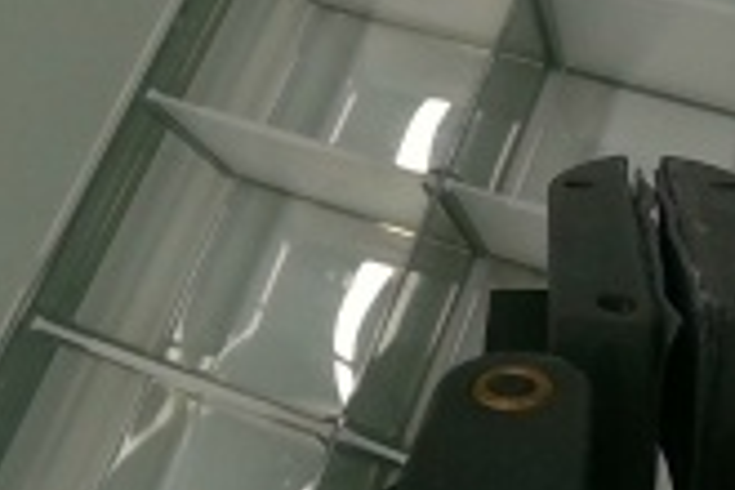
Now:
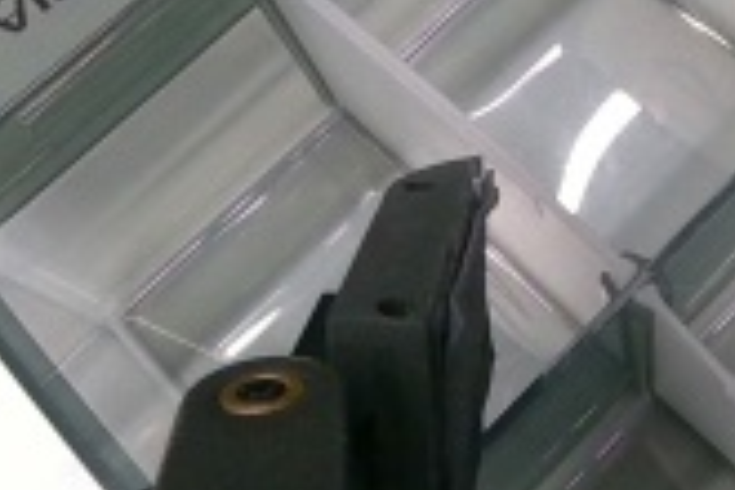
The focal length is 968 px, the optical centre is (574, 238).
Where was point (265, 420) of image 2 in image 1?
on the gripper
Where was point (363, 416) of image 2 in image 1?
on the gripper
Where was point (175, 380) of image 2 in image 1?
out of view
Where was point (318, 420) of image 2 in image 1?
on the gripper
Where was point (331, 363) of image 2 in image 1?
on the gripper
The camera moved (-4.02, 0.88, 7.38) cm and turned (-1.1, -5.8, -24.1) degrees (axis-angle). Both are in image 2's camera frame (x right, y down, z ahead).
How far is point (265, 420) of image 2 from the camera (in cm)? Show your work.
Match in image 1: it moves with the camera, so can't triangulate
Depth: about 6.0 cm
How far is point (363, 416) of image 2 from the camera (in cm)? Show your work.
Match in image 1: it moves with the camera, so can't triangulate
Depth: about 6.5 cm
